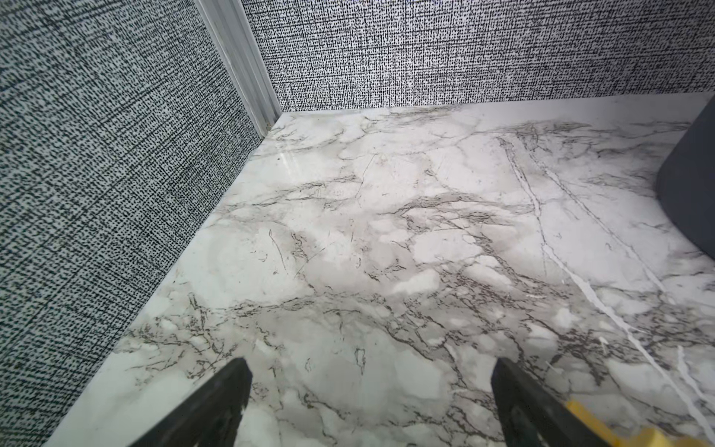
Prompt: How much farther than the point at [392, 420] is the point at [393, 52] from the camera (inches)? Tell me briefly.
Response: Something like 8.5 inches.

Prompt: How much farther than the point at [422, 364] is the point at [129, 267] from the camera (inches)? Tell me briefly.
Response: Something like 4.1 inches.

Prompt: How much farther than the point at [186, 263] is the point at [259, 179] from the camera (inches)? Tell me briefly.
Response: Something like 2.6 inches.

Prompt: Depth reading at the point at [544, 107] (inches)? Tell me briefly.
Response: Estimated at 12.7 inches.

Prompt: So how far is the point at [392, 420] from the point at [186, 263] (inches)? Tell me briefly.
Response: Estimated: 8.6 inches.

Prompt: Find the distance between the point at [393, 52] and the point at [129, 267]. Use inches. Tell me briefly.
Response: I get 16.2 inches.

